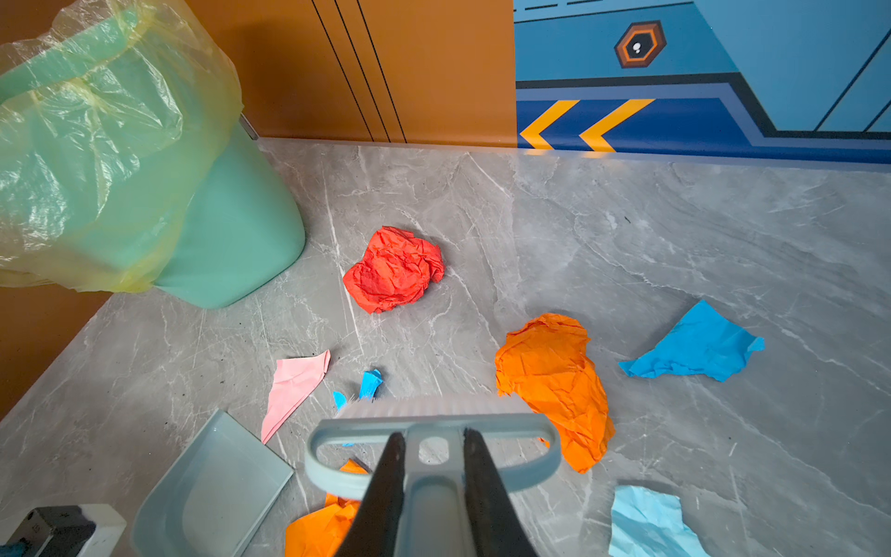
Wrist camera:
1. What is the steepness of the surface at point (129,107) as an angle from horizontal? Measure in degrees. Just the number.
68
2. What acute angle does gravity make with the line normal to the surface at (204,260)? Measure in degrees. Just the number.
79
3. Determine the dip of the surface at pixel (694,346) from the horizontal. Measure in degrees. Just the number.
14
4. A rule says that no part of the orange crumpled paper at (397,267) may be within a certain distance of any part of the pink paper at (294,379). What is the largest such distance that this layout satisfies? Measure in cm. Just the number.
6.3
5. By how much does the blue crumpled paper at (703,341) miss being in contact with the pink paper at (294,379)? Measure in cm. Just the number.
29.4
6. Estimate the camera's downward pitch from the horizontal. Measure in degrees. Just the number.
56
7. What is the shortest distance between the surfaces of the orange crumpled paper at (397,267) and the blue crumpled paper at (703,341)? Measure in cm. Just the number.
19.1
